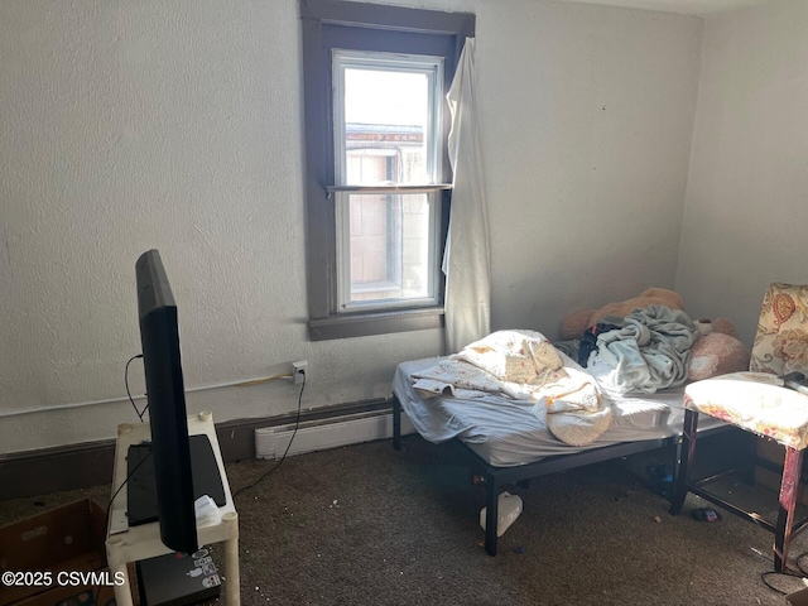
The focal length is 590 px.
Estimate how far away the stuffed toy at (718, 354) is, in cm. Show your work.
Endpoints: (689, 358), (749, 358)
Real size ~ 26.1 cm
Apparent size = 749 - 689 = 60 px
Distance = focal length * real size / apparent size = 590 * 26.1 / 60 = 256.6 cm
